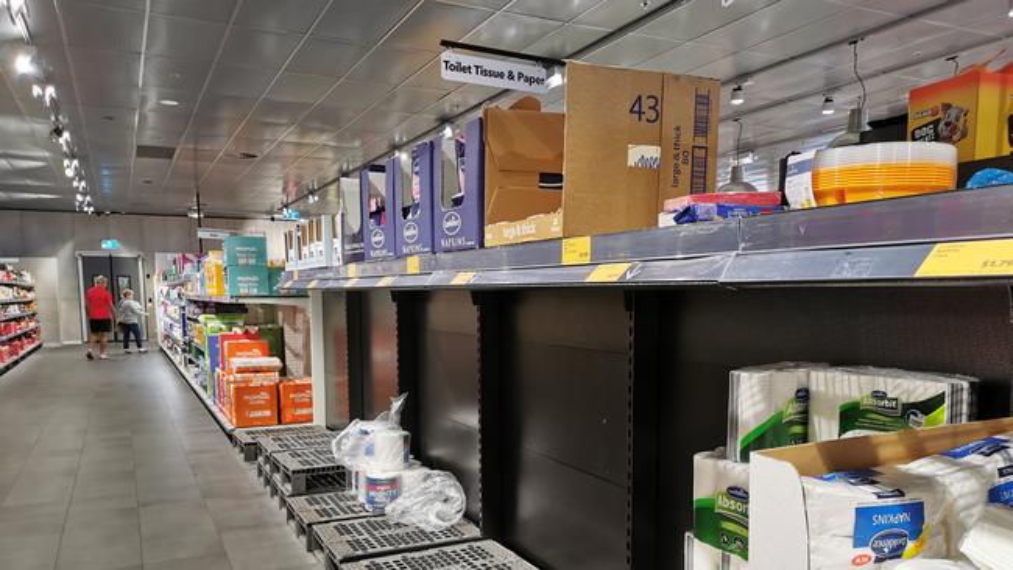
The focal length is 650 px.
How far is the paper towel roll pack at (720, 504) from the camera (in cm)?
111.1
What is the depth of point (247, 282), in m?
5.543
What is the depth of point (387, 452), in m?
2.756
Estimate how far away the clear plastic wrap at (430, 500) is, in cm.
260.9
